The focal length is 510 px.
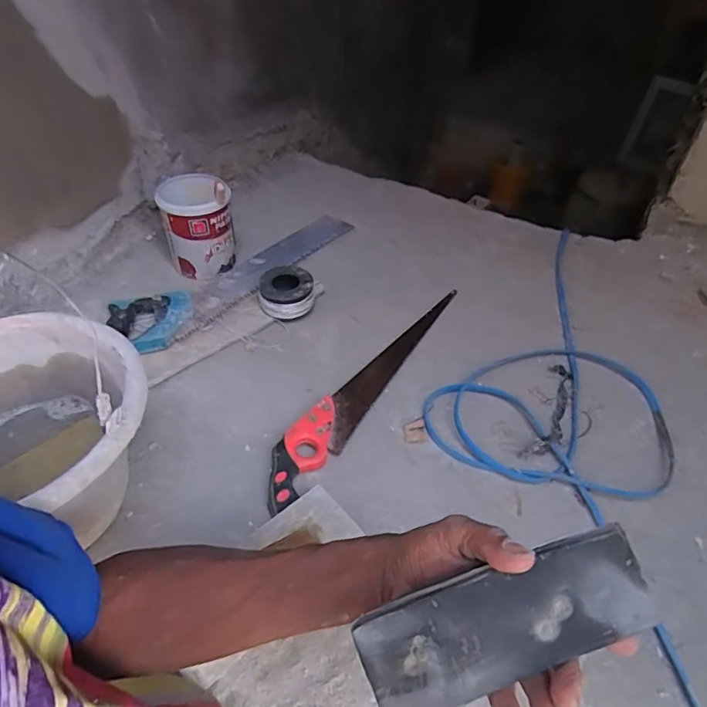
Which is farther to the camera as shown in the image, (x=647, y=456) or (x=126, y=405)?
(x=647, y=456)

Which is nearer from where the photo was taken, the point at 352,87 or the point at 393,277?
the point at 393,277

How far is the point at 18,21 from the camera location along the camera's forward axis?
60.8cm

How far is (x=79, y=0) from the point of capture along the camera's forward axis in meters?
0.651

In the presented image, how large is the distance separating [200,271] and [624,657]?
0.747m

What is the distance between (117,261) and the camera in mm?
859

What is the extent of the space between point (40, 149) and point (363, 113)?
0.944 meters

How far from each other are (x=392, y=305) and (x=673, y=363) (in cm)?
43.5

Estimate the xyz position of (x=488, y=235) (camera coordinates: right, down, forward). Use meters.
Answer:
(0.271, -0.237, 1.024)

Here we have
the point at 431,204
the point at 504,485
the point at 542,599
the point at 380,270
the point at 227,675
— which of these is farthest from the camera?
the point at 431,204

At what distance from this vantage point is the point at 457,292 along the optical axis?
2.859 feet

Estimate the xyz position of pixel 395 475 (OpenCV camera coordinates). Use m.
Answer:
(0.050, 0.144, 0.605)

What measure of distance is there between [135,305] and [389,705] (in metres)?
0.656

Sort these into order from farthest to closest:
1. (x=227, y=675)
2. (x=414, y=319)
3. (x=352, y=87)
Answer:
(x=352, y=87) > (x=414, y=319) > (x=227, y=675)

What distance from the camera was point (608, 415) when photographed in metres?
0.698

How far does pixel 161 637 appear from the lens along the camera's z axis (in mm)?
329

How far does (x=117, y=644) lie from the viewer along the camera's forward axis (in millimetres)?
321

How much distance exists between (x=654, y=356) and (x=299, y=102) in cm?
92.5

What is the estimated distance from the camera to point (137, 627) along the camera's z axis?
0.326 m

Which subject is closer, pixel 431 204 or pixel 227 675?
pixel 227 675

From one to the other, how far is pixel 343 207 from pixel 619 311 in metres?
0.558

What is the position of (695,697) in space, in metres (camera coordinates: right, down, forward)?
(0.302, 0.304, 0.452)

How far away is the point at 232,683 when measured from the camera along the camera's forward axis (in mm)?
446
